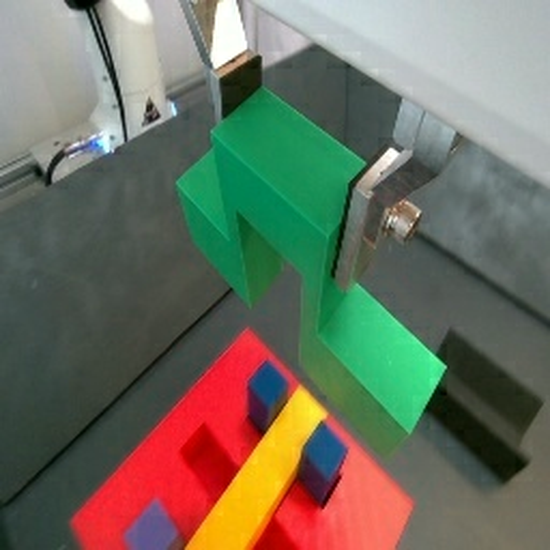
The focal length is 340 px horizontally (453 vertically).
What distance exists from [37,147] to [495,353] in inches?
34.99

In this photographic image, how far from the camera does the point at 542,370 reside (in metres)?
0.469

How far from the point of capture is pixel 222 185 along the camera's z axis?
162 mm

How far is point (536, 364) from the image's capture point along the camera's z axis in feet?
1.552

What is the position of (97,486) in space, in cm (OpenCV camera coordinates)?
(-19.1, 17.6, 37.3)

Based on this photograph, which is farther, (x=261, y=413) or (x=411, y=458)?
(x=411, y=458)

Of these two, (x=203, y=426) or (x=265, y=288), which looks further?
(x=203, y=426)

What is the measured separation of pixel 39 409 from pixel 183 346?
0.173 metres

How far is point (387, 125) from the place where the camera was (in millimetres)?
638

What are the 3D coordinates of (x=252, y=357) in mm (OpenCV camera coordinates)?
(-19, 72, 403)

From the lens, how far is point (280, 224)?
13.8 centimetres

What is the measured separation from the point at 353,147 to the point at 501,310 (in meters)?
0.340

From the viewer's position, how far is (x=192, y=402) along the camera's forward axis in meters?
0.370

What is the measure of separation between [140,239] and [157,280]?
0.152 ft

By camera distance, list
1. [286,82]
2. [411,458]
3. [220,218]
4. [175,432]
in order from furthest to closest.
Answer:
[286,82]
[411,458]
[175,432]
[220,218]

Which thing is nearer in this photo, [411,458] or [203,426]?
[203,426]

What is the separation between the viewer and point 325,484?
0.939 feet

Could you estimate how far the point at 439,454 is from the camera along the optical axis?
40.3 cm

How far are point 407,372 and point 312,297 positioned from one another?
54mm

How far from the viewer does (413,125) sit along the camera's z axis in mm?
94

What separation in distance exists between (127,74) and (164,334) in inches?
12.18

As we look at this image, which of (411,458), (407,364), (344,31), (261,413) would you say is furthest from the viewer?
(411,458)

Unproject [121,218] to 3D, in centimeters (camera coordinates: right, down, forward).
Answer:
(-18.9, -5.7, 43.0)
